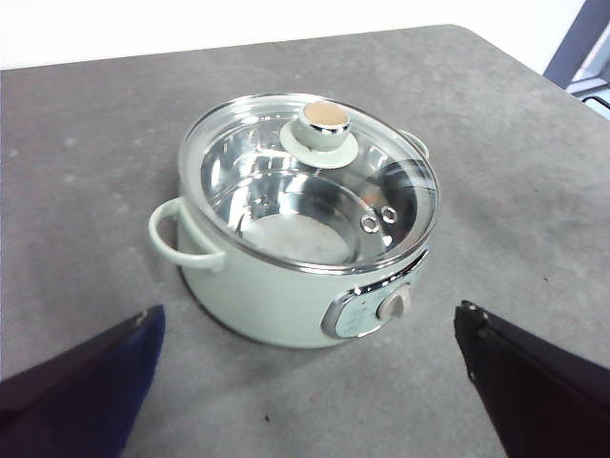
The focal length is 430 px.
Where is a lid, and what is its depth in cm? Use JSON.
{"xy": [310, 183], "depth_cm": 48.8}
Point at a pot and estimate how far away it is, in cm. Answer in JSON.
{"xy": [306, 207], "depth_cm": 51.2}
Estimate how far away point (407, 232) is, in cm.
38.8
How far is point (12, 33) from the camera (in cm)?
62.5
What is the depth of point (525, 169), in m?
0.711
